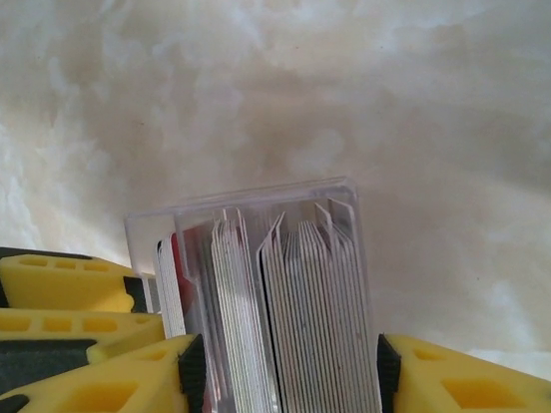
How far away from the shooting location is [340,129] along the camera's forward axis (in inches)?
6.06

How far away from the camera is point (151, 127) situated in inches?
8.00

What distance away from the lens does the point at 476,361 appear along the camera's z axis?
73 millimetres

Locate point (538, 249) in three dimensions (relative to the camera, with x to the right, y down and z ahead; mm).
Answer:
(87, 14, 125)

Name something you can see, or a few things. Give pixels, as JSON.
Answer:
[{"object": "credit cards", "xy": [307, 311]}, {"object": "clear box", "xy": [248, 206]}]

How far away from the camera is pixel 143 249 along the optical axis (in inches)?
8.41

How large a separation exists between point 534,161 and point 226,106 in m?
0.124

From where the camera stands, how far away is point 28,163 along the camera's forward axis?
0.261 metres

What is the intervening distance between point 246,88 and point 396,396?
13.6 centimetres

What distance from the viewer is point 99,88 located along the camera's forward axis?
21.9 cm

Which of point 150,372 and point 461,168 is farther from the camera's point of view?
point 461,168

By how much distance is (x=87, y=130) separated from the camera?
228 millimetres

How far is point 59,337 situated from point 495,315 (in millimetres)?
139

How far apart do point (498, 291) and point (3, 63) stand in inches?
12.32

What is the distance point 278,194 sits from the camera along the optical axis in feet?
0.554

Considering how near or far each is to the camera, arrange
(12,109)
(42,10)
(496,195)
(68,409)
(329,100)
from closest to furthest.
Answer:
1. (68,409)
2. (496,195)
3. (329,100)
4. (42,10)
5. (12,109)

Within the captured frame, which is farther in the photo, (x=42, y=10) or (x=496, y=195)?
(x=42, y=10)

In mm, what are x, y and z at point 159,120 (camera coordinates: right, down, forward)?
(-59, -44, 200)
